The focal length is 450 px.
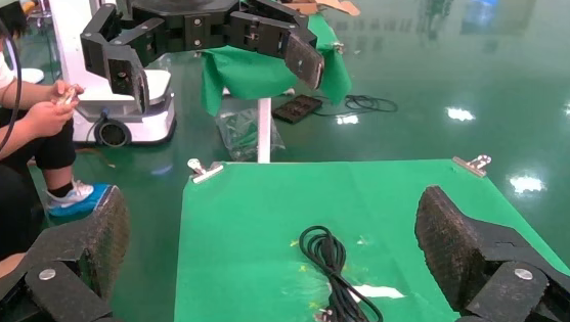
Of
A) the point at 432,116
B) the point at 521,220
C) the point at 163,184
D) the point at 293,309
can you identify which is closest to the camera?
the point at 293,309

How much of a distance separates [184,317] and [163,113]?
1.979 m

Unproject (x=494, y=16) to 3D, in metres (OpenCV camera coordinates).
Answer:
(1.988, -1.378, 4.492)

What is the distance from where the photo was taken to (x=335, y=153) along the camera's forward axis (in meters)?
2.530

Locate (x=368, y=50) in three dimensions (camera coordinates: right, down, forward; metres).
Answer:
(0.680, -0.913, 3.798)

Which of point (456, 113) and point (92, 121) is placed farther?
point (456, 113)

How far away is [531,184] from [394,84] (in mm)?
1245

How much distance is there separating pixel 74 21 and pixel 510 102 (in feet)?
8.805

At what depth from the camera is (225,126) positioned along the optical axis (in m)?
2.581

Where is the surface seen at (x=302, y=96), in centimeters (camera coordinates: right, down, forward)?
(11.0, -44.6, 314.6)

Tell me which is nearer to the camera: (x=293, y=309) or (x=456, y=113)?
(x=293, y=309)

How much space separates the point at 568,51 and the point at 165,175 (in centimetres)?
338.6

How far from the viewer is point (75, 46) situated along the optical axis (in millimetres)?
2193

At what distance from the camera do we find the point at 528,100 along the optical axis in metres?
3.074

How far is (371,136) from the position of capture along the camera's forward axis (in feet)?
8.815

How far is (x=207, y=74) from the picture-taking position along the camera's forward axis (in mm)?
1911

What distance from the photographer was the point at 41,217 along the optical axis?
1.713 m

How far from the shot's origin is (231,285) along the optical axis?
662 mm

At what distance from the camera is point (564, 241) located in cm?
197.1

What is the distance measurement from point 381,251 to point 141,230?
145.2 centimetres

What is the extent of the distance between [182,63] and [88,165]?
1502mm

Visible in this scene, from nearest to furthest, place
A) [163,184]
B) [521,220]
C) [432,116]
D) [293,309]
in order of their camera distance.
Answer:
[293,309] < [521,220] < [163,184] < [432,116]

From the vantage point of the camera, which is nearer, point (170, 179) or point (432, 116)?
point (170, 179)
